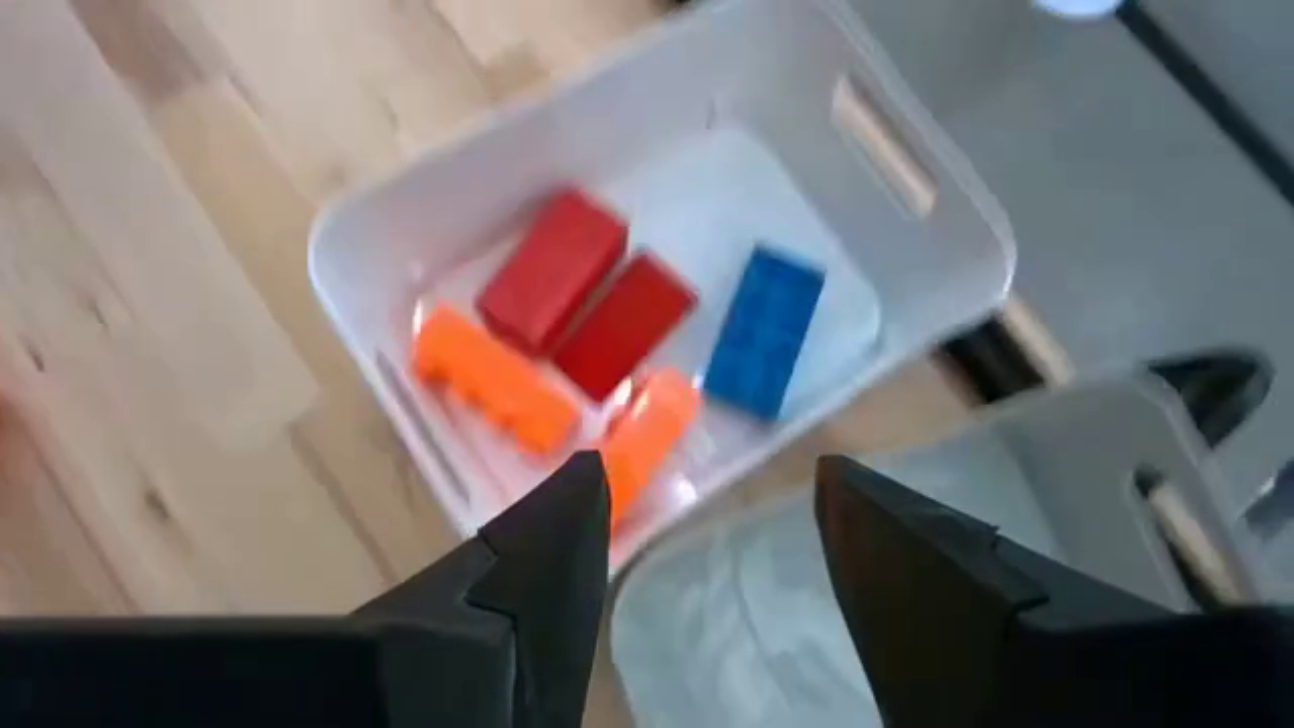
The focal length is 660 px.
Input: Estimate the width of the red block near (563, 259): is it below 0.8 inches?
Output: No.
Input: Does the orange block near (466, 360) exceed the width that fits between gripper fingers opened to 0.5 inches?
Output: Yes.
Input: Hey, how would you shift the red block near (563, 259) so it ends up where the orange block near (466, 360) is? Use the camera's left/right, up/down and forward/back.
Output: 1.3 inches left, then 1.5 inches down, then 0.4 inches back.
